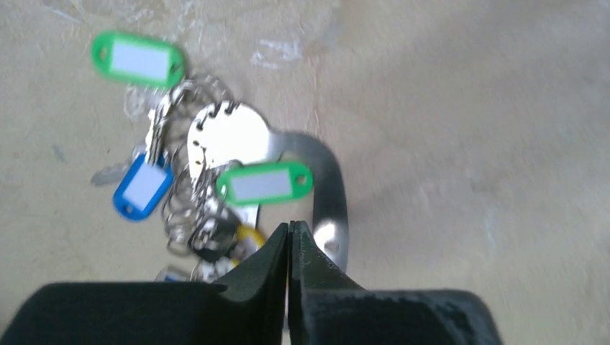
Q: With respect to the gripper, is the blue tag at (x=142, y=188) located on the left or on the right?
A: left
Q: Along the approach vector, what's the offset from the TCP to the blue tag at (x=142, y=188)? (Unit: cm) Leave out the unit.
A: 3
